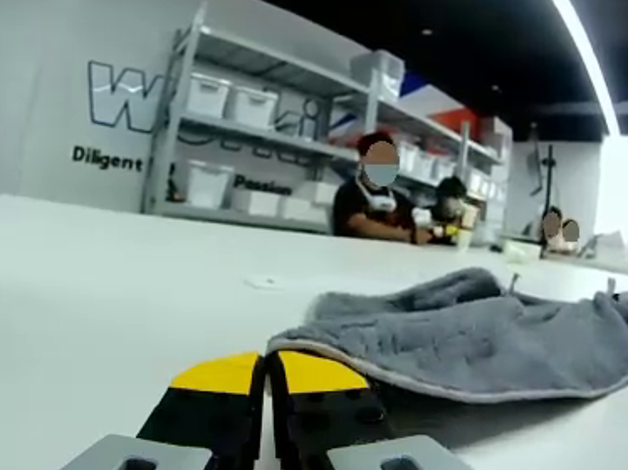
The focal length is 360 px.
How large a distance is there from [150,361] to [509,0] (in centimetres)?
345.1

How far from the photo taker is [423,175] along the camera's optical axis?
11.036 ft

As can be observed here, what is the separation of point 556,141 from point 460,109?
2.359 m

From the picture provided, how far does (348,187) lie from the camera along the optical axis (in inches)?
77.39

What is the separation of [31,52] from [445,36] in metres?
3.651

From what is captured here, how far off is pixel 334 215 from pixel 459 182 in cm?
102.7

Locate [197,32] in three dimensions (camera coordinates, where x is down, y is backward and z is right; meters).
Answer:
(-1.204, -1.799, -0.673)

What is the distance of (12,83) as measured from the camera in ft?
5.103

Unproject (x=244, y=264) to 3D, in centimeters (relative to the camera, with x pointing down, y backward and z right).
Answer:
(4.8, -56.6, -11.1)

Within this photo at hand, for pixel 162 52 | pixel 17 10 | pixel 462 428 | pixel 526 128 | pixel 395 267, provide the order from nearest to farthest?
pixel 462 428
pixel 395 267
pixel 17 10
pixel 162 52
pixel 526 128

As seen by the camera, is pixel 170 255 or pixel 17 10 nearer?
pixel 170 255

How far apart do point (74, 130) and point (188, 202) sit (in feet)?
3.354

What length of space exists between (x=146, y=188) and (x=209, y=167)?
59.7 centimetres

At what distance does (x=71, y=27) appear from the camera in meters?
1.799

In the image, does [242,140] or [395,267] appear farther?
[242,140]

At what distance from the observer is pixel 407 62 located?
3.698 m

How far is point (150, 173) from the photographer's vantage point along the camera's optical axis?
239.7cm

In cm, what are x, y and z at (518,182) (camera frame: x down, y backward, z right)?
(-78.6, -532.4, 350.6)

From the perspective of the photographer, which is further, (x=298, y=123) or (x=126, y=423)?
(x=298, y=123)

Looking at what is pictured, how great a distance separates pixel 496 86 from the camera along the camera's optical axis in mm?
3923

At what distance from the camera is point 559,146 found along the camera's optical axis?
5183 millimetres

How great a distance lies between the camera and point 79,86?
196.6cm

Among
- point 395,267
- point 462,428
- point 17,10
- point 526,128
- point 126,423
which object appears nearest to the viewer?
point 126,423
